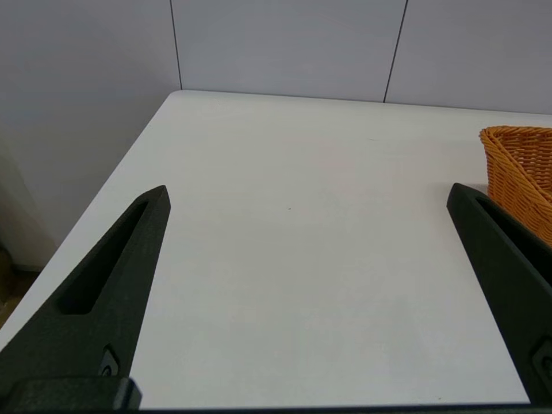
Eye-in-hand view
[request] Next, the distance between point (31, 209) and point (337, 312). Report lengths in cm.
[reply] around 87.4 centimeters
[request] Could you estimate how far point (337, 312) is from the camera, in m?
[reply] around 0.339 meters
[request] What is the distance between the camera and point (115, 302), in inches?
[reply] around 3.1 inches
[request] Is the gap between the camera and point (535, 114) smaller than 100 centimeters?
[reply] yes
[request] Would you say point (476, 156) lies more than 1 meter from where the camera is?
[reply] no
